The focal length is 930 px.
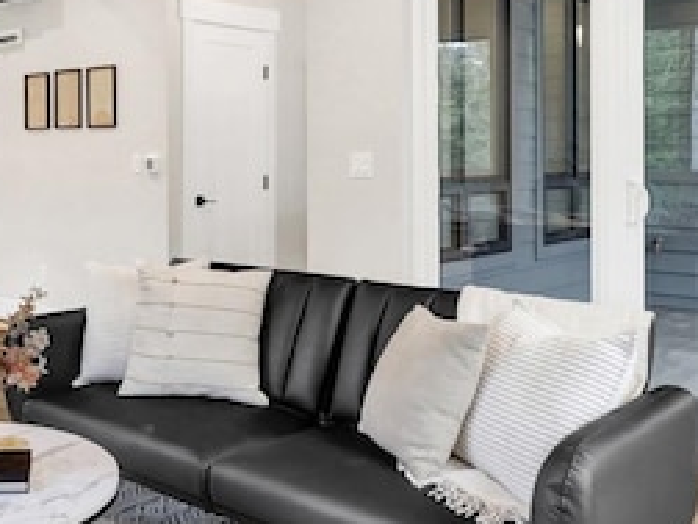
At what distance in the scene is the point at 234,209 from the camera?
605cm

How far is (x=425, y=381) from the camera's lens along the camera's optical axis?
247 cm

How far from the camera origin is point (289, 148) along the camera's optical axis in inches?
261

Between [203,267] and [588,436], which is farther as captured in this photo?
[203,267]

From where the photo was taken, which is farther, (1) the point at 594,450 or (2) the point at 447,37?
(2) the point at 447,37

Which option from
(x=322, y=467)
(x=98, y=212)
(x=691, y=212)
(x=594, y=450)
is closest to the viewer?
(x=594, y=450)

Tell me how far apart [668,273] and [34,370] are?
2711 millimetres

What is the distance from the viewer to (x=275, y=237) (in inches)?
257

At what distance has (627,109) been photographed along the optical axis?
12.9ft

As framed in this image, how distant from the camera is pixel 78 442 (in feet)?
7.58

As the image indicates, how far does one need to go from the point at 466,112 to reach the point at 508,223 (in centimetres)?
53

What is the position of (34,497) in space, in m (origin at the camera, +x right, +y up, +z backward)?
(-0.67, -0.51, -1.91)

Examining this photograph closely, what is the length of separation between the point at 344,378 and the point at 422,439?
550 mm

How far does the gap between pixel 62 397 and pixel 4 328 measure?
885 millimetres

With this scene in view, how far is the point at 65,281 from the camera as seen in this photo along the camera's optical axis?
5.82 metres

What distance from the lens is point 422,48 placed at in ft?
14.4

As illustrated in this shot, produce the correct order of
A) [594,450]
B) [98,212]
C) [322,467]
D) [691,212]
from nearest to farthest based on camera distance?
[594,450] < [322,467] < [691,212] < [98,212]

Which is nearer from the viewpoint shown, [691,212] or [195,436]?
[195,436]

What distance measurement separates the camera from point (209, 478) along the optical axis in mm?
2462

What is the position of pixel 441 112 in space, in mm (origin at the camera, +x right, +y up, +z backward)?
(394, 683, -4422)

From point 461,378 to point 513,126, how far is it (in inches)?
80.2

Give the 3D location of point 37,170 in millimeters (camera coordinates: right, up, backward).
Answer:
(-2078, 614, -5951)

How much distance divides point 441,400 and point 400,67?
7.46 feet
